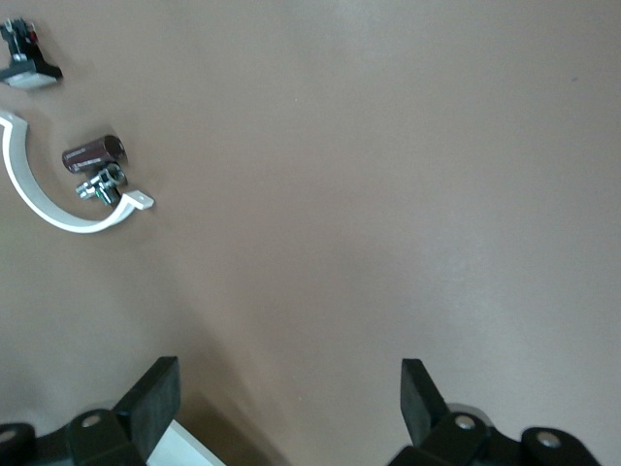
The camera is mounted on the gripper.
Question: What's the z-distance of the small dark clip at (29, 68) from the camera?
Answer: 38.8 cm

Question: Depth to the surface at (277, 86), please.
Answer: 38.3 cm

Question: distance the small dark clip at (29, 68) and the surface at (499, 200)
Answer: 50.8 cm

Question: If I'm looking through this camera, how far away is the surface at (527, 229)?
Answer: 39.6 cm

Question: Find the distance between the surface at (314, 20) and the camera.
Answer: 35.7 cm

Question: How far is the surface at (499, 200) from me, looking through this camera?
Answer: 39.0 cm

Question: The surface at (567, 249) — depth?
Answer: 39.7 cm

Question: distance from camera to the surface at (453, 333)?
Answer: 45.1 cm

